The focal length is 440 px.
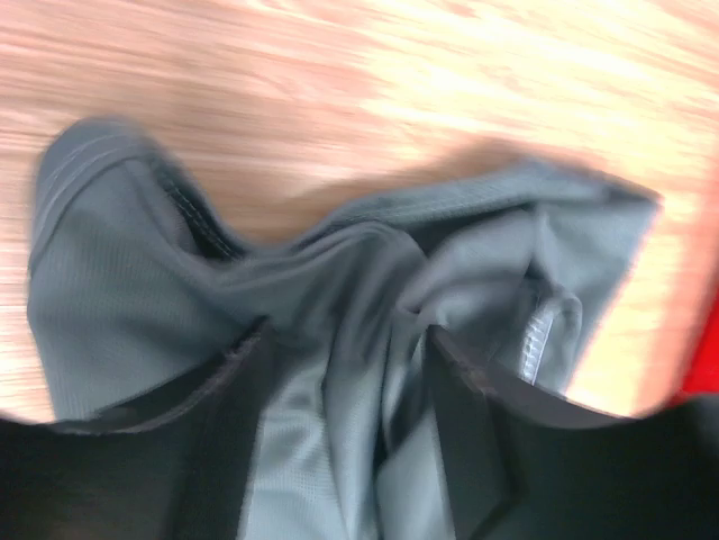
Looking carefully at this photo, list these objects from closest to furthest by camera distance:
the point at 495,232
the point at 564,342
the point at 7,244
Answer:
the point at 7,244 → the point at 495,232 → the point at 564,342

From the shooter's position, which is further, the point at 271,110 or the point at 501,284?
the point at 501,284

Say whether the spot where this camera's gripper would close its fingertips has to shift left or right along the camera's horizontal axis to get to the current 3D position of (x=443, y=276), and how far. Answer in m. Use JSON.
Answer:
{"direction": "right", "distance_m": 0.032}

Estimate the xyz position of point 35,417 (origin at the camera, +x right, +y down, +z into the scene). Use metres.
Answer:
(-0.097, 0.043, 0.130)

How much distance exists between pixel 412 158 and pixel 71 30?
10.0 cm

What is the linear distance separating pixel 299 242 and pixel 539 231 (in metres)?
0.091

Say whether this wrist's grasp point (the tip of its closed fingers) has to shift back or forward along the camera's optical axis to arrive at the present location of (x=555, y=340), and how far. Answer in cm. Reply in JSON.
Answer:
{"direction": "forward", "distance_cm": 2.7}

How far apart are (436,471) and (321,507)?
4.5cm

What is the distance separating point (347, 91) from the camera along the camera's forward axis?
0.134m

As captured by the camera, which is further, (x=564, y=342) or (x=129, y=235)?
(x=564, y=342)

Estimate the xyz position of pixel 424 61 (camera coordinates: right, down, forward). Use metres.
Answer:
(0.020, -0.068, 0.141)

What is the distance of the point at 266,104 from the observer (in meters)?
0.126

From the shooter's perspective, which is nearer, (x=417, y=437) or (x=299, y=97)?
(x=299, y=97)

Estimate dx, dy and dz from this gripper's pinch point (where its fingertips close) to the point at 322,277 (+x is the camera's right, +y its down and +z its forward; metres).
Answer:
(-0.009, -0.017, -0.008)

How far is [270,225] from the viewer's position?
13.9cm

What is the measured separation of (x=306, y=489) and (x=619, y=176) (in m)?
0.185

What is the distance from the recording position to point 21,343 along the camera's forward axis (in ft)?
0.398

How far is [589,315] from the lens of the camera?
7.35 inches

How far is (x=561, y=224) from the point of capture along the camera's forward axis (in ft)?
0.558

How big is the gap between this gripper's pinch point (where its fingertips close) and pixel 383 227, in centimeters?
3.5

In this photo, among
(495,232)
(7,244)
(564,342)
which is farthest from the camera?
(564,342)

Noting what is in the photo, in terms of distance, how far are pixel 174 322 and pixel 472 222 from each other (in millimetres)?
106

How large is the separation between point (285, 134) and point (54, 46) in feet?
0.193

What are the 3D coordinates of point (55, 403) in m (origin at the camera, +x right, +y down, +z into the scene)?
(-0.087, 0.037, 0.125)

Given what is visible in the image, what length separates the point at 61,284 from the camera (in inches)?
4.56

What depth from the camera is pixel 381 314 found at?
152 mm

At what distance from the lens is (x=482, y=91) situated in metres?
0.152
